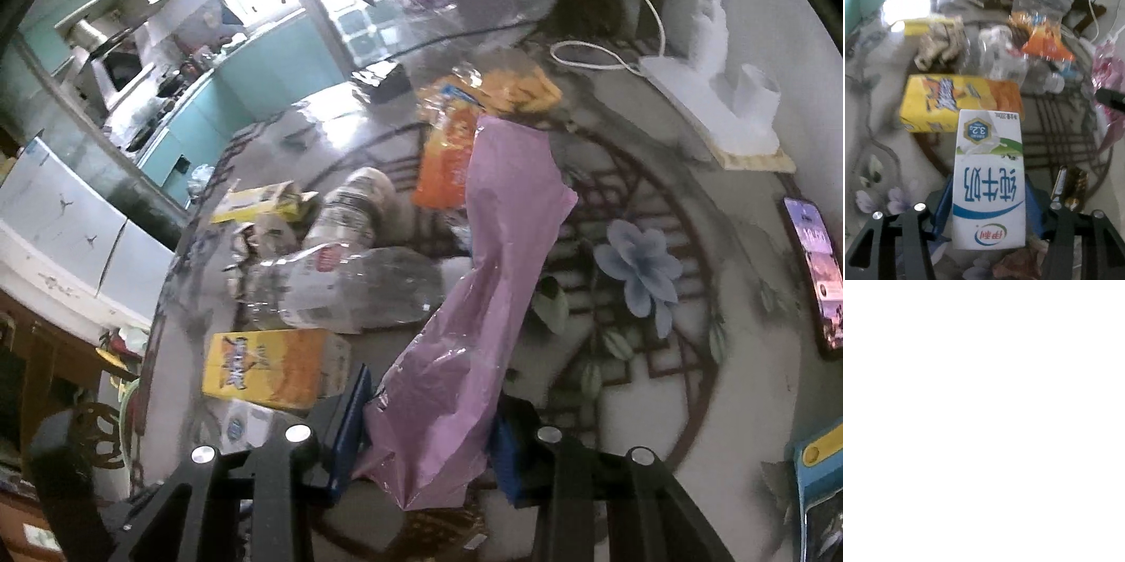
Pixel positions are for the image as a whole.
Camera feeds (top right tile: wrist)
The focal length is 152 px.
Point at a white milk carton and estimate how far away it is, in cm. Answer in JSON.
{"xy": [988, 181], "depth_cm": 10.1}
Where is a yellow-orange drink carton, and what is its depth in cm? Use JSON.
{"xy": [960, 102], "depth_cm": 14.8}
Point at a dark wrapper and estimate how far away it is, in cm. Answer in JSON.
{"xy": [1070, 186], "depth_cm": 17.2}
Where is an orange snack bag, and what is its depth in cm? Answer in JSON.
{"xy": [1046, 43], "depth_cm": 23.6}
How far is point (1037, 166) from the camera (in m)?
0.19
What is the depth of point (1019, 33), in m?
0.30
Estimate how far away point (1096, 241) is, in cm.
4.4
